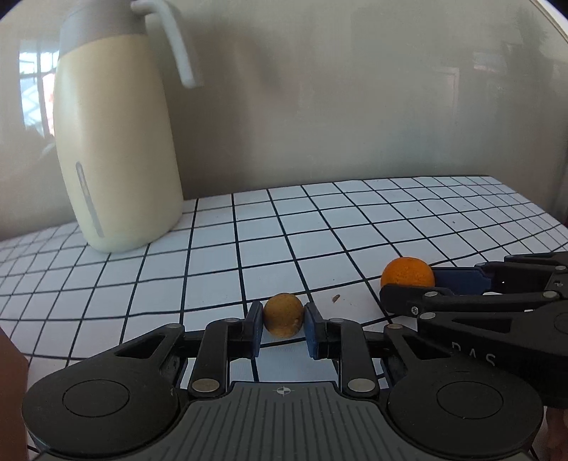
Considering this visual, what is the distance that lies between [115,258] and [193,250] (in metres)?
0.088

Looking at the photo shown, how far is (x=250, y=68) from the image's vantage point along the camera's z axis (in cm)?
29.1

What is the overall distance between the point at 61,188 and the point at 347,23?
0.498 m

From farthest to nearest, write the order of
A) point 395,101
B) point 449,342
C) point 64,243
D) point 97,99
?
point 395,101
point 64,243
point 97,99
point 449,342

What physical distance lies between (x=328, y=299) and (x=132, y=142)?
0.704 feet

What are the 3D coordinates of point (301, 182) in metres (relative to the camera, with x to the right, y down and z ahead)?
(0.026, -0.095, 0.392)

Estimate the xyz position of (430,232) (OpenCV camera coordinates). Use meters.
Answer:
(0.158, -0.014, 0.257)

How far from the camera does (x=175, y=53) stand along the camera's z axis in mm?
173

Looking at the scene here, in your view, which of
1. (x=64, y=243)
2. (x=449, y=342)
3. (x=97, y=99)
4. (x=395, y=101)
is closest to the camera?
(x=449, y=342)

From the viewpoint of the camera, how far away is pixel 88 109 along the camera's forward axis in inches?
6.39

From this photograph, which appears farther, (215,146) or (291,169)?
(291,169)

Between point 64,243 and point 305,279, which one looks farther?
point 64,243

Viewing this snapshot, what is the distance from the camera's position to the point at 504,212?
0.967 ft

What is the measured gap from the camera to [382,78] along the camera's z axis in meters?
0.324

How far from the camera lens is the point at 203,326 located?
16.9 centimetres

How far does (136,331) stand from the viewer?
0.534ft

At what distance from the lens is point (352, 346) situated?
81mm

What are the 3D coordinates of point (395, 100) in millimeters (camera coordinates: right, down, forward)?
(175, -227, 347)

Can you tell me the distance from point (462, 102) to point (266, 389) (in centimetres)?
54.6

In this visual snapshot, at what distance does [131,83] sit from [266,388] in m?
0.251

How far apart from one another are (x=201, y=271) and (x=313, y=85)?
0.285 metres

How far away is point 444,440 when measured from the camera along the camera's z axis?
36mm

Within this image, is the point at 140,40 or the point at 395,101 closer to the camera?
the point at 140,40
